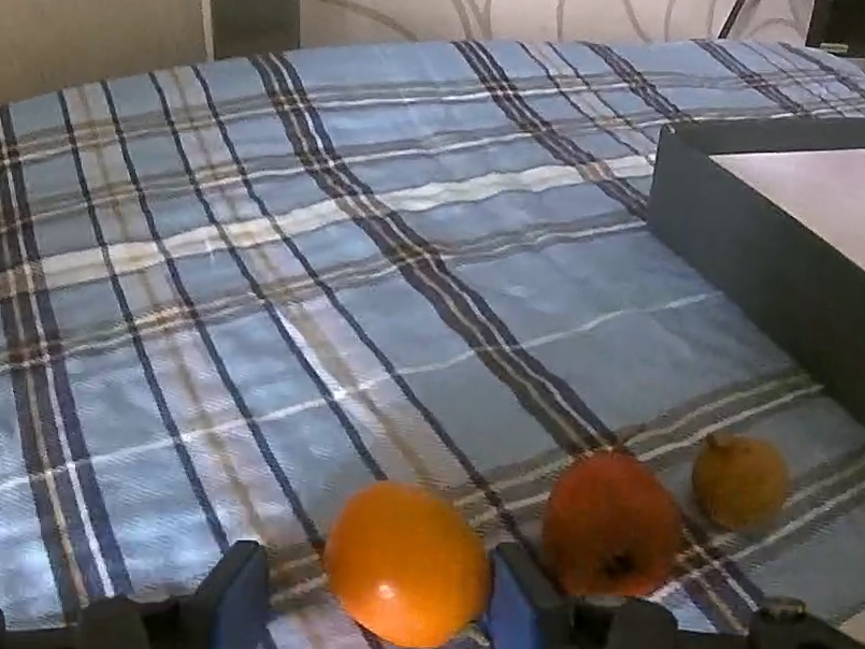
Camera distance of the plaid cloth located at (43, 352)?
approx. 22.5 centimetres
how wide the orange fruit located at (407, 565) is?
approx. 2.7 centimetres
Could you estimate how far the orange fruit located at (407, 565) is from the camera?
approx. 14.0 centimetres
